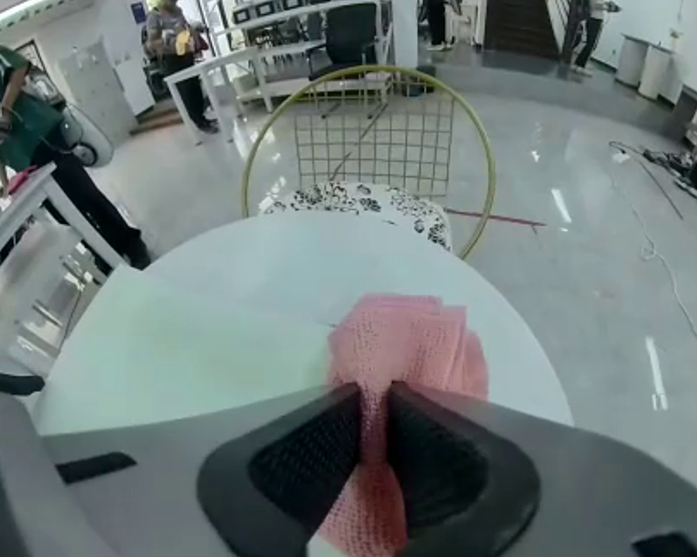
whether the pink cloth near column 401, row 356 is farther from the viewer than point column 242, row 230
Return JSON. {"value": false}
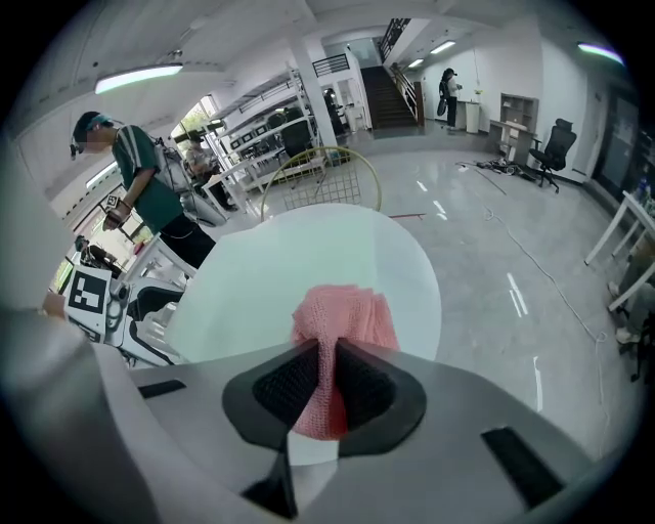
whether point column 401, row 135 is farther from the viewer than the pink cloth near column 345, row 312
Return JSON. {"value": true}
